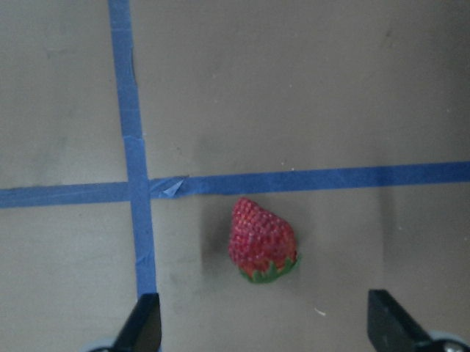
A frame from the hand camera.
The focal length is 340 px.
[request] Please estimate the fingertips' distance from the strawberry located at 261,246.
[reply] roughly 3 cm
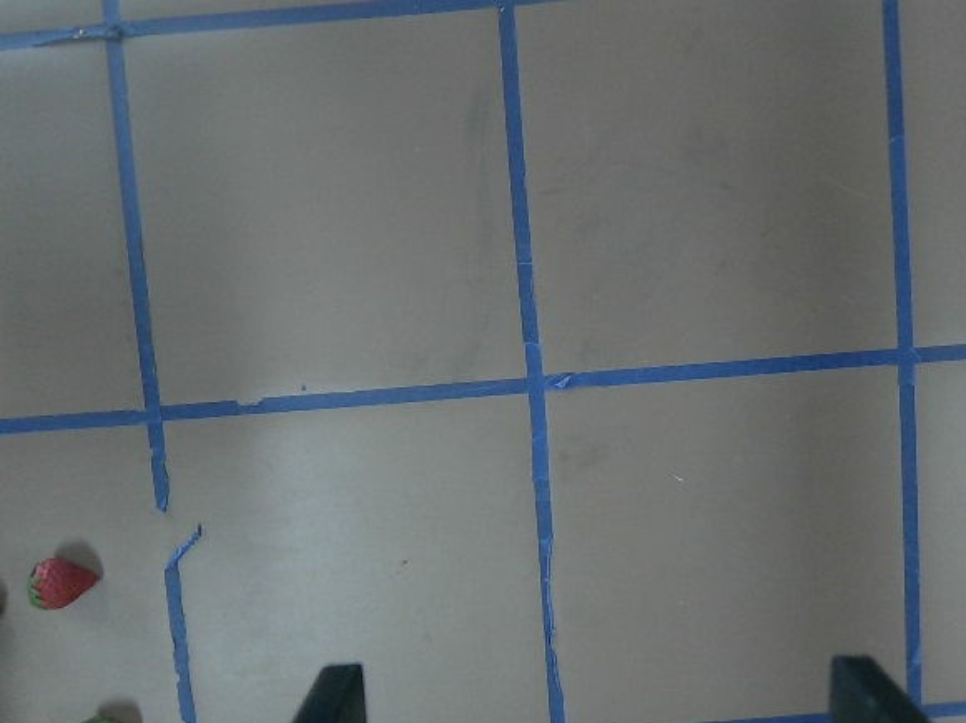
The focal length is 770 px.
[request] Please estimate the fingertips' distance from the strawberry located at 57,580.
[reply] roughly 44 cm
